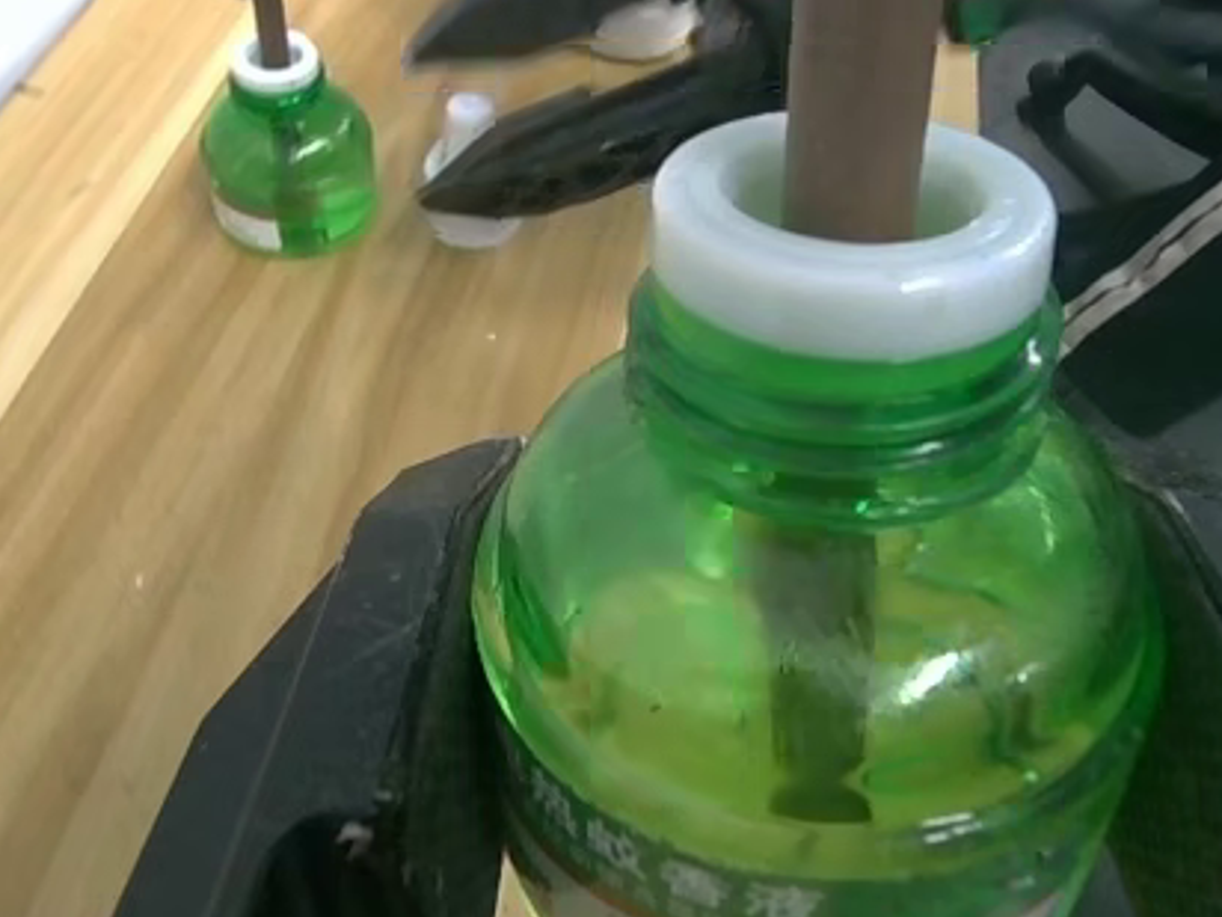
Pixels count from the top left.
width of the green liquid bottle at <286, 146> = 4.3 cm
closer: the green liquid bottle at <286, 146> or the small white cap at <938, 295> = the small white cap
